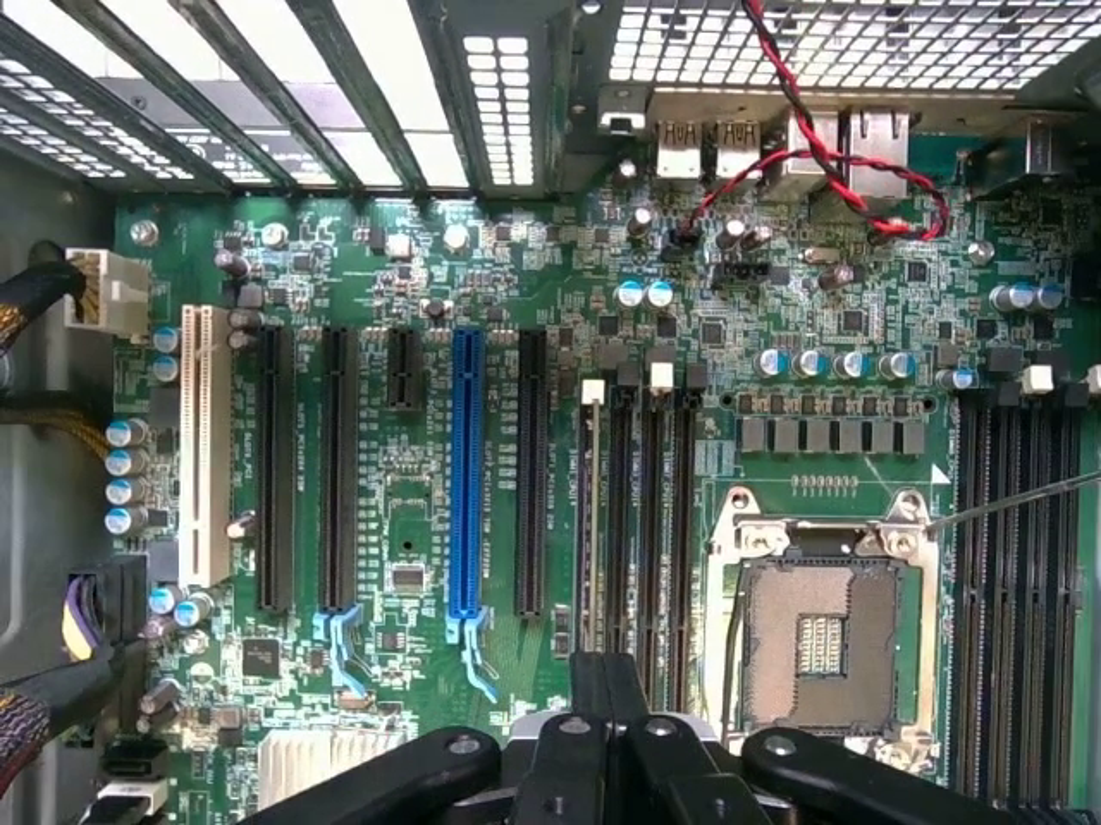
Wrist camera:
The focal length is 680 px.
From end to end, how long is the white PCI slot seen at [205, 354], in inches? 3.4 inches
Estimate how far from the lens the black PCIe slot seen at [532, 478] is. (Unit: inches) 8.3 inches
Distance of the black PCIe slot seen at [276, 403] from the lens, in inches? 8.4 inches
